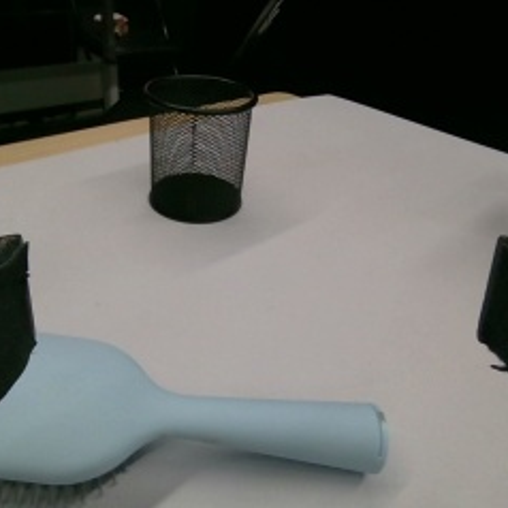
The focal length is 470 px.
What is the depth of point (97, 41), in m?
1.834
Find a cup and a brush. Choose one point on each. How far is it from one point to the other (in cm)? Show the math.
Cup: at (197, 146), depth ≈ 34.9 cm
Brush: at (127, 415), depth ≈ 19.4 cm
Gap across the image ≈ 15.0 cm
Depth gap = 34.9 − 19.4 = 15.5 cm
Straight-line distance = √(gap across the image² + depth gap²) = √(15.0² + 15.5²) = 21.6 cm
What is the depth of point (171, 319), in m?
0.292
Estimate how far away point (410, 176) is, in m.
0.510
